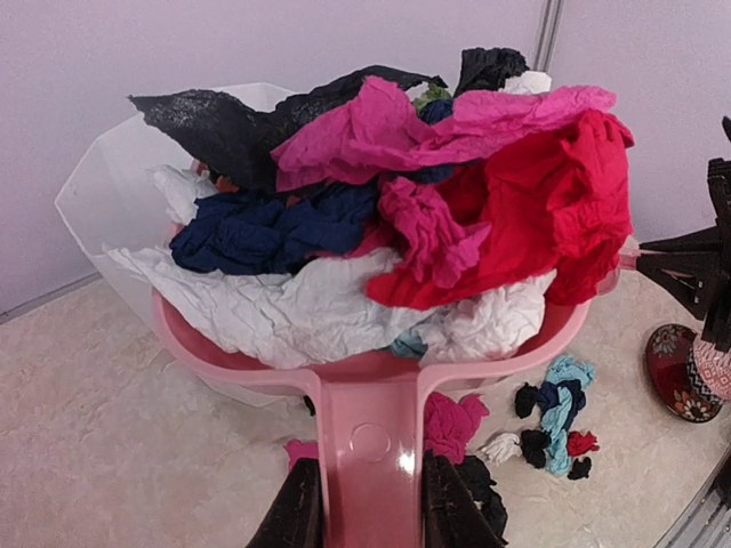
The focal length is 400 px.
viewer distance to the spot at (352,244):
4.2 inches
extra depth of the spot at (127,365) over the spot at (385,104):
14.1 inches
line length the spot at (352,244) to the spot at (158,277):
2.2 inches
viewer distance to the spot at (323,333):
4.3 inches
